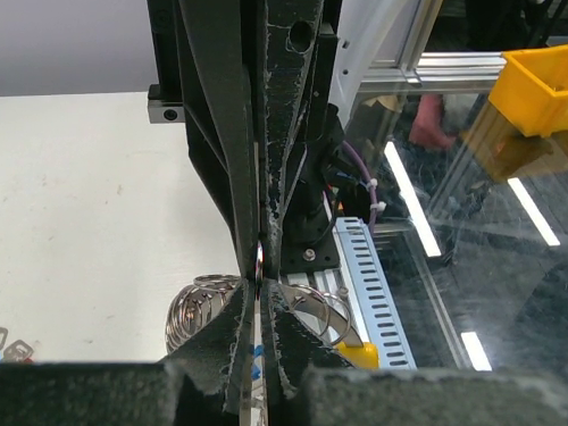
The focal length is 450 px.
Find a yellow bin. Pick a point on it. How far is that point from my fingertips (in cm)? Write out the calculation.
Where the fingertips would meet: at (260, 289), depth ≈ 14.9 cm
Yellow bin: at (544, 93), depth ≈ 62.2 cm
Ahead = object depth - fingertip depth = 62.2 - 14.9 = 47.3 cm
Right of the fingertips ≈ 40.1 cm
Down from the fingertips ≈ -21.7 cm
Total distance = sqrt(ahead^2 + right^2 + down^2) = sqrt(47.3^2 + 40.1^2 + (-21.7)^2) = 65.7 cm
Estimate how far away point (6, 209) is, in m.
0.521
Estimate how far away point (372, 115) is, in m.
0.682
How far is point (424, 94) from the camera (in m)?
0.725
